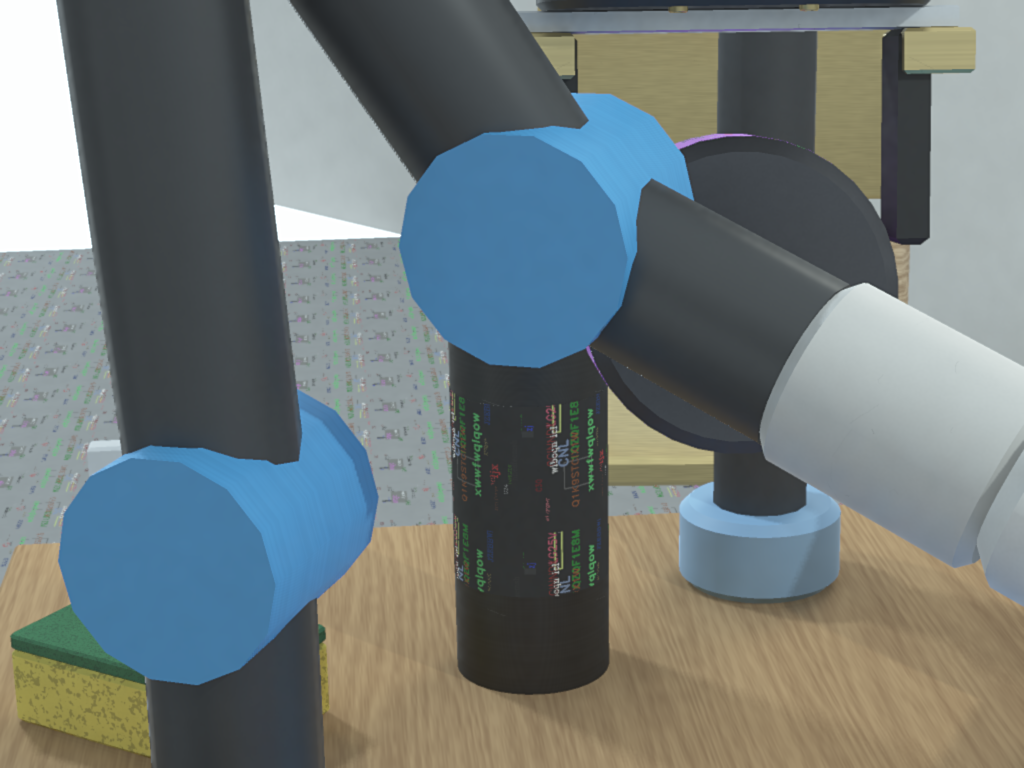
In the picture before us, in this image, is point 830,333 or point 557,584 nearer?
point 830,333

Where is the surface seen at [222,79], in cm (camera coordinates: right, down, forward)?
(-6.2, -6.5, 45.7)

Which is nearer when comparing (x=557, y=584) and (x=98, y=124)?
(x=98, y=124)

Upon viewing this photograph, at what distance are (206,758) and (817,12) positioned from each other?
250mm

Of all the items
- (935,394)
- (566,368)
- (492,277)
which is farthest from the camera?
(566,368)

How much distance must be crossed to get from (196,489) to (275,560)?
0.023 metres

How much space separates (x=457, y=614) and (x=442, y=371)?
10.326ft

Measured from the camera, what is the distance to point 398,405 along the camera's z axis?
3.773 metres

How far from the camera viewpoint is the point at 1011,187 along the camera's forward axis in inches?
148.18

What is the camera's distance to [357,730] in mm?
786

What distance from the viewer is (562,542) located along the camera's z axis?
79.7 cm

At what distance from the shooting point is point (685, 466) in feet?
6.747

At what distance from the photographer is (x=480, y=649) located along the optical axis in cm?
81.5

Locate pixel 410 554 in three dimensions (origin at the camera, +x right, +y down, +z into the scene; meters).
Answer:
(-0.045, 0.076, 0.955)

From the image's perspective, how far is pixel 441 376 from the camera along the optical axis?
3940 mm

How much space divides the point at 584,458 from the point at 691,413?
0.228 metres

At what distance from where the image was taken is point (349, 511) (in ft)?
1.644

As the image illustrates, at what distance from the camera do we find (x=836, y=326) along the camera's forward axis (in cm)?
45.7

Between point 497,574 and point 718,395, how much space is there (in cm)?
34.2

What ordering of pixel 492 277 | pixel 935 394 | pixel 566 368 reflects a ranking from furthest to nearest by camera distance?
1. pixel 566 368
2. pixel 492 277
3. pixel 935 394

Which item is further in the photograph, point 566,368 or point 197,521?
point 566,368

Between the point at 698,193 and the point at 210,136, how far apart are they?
15.2cm

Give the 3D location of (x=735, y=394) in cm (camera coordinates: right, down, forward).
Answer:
(4.9, 0.2, 46.7)
